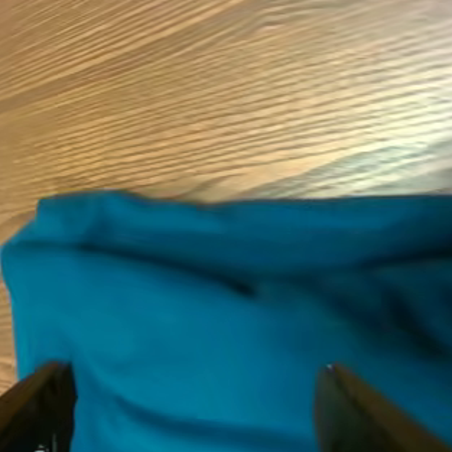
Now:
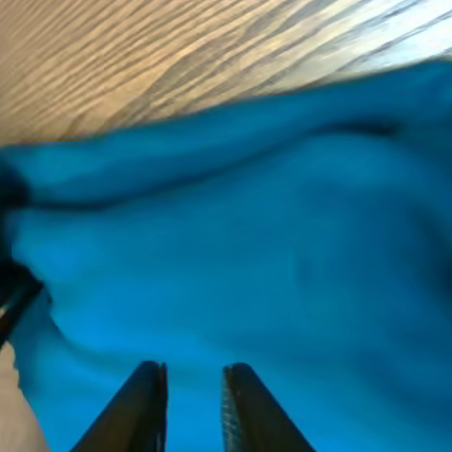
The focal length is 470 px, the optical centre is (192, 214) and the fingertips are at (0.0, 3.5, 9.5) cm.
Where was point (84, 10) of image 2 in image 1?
[260, 91]
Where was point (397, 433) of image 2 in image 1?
out of view
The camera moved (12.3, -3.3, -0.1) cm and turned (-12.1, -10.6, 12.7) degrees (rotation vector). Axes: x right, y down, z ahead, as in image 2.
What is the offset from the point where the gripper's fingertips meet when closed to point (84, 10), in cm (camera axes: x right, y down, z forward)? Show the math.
Same point in image 1: (260, 91)
Lens distortion: small
Corrected for the turn = (260, 91) rotated by (12.1, 10.6, -12.7) degrees = (317, -55)
Parallax in x = 317 - 84 = 233 px
Pixels from centre = 317 - 192 = 125 px
Depth = (focal length × move right - pixels from centre × move ahead) / parallax = (470 × 12.3 - 125 × (-0.1)) / 233 = (5781 - (-12.5)) / 233 = 5793.5 / 233 = 24.9 cm
Right of the camera = (x - centre x) × depth / focal length = (84 - 192) × 24.9 / 470 = -5.7 cm
Down from the camera = (y - centre y) × depth / focal length = (10 - 214) × 24.9 / 470 = -10.8 cm
Offset = (right, down, depth) - fingertips = (-5.7, -10.8, 24.9) - (0.0, 3.5, 9.5) = (-5.7, -14.3, 15.4) cm
If I closed now, would that point be between the fingertips? no
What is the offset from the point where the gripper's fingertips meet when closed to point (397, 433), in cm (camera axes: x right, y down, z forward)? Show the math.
Same point in image 1: out of view, so can't triangulate
Depth ≈ 19.2 cm
Right of the camera ≈ 8.5 cm
Down from the camera ≈ 9.1 cm
Offset = (right, down, depth) - fingertips = (8.5, 9.1, 19.2) - (0.0, 3.5, 9.5) = (8.5, 5.6, 9.7) cm
If I closed now, would that point be between the fingertips? no
